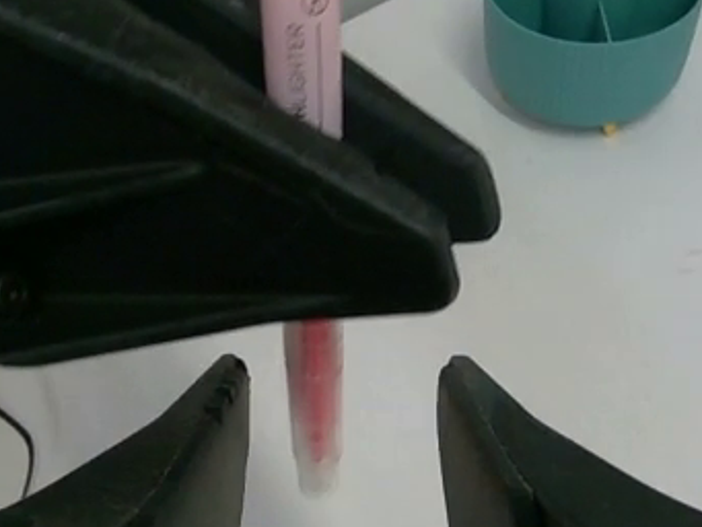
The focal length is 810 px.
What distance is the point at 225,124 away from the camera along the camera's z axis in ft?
0.336

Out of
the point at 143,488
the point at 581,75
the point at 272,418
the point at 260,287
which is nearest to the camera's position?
the point at 143,488

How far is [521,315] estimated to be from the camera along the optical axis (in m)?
0.508

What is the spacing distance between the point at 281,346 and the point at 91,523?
443mm

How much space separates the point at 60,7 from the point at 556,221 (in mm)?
477

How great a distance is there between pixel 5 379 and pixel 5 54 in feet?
1.535

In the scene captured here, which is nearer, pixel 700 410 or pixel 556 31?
pixel 700 410

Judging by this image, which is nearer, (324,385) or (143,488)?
(143,488)

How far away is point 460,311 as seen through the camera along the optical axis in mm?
515

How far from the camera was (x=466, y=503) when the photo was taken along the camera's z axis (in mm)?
104

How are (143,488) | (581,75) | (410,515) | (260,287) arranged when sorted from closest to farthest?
(143,488) < (260,287) < (410,515) < (581,75)

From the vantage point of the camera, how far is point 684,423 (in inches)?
17.94

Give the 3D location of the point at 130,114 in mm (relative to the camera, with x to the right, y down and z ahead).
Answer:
(-29, -20, 108)

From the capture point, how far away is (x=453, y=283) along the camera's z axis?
0.107 metres

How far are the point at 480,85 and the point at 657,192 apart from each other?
0.161 m

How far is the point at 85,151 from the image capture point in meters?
0.114

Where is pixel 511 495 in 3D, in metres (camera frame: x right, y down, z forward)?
(0.016, 0.024, 0.083)

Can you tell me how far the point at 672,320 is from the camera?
19.43 inches

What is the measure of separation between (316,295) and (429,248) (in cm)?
1.9

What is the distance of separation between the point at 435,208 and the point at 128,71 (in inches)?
1.71

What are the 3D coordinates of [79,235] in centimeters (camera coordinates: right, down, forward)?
(-4.1, -0.4, 12.2)

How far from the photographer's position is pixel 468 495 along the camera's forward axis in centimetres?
10.1

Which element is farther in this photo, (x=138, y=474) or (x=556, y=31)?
(x=556, y=31)
